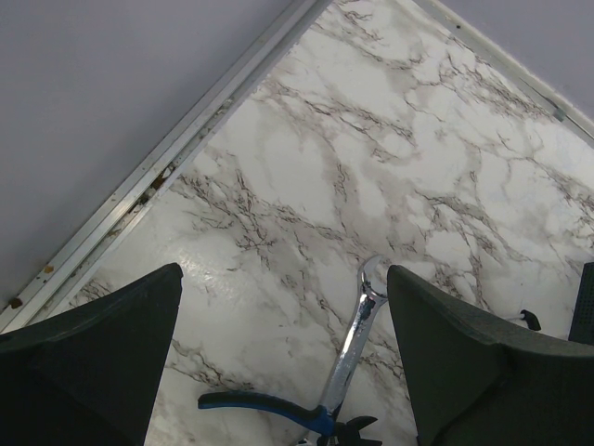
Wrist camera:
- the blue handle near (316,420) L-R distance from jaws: 2.1 cm to the right
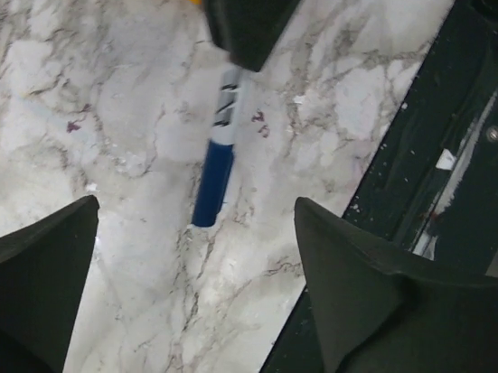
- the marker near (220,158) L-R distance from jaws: 1.0 cm to the right
